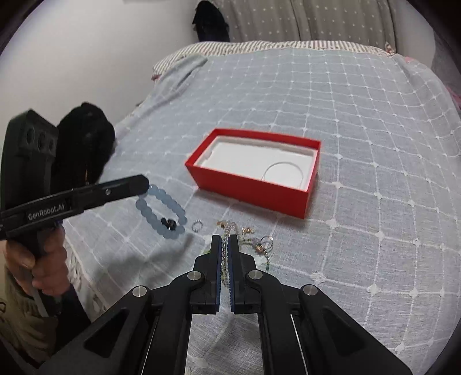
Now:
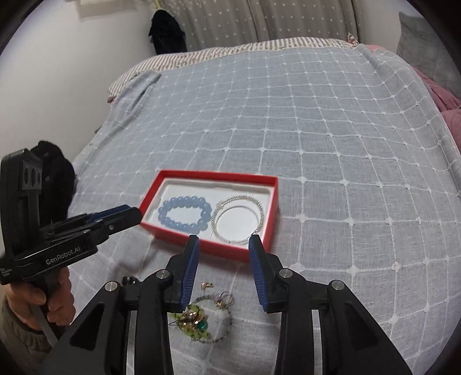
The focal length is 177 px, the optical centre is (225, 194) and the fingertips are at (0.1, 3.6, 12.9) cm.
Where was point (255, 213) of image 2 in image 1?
[300, 169]
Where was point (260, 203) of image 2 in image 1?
[304, 162]
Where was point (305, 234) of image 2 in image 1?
[340, 197]
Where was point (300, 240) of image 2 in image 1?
[335, 202]
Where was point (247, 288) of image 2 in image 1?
[286, 236]
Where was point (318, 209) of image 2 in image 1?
[351, 180]
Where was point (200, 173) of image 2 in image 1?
[253, 133]
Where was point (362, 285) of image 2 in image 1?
[388, 251]
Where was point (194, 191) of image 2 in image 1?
[245, 148]
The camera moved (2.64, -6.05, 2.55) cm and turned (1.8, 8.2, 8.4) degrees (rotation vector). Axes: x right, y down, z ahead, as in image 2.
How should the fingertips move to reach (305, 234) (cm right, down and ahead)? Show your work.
In image 1: (340, 197)
Lens distortion: too large to triangulate
Estimated depth ~ 20.6 cm
Right of the camera ~ 10.3 cm
Down from the camera ~ 5.1 cm
Offset = (right, down, depth) - fingertips = (10.3, 5.1, 20.6) - (0.1, 3.6, 12.9) = (10.2, 1.5, 7.7) cm
If I closed now, would that point be between the fingertips? no
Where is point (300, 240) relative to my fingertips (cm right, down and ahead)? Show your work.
In image 1: (335, 202)
Lens distortion: too large to triangulate
Estimated depth ~ 20.3 cm
Right of the camera ~ 9.5 cm
Down from the camera ~ 5.8 cm
Offset = (right, down, depth) - fingertips = (9.5, 5.8, 20.3) - (0.1, 3.6, 12.9) = (9.4, 2.2, 7.4) cm
If I closed now, would that point be between the fingertips? no
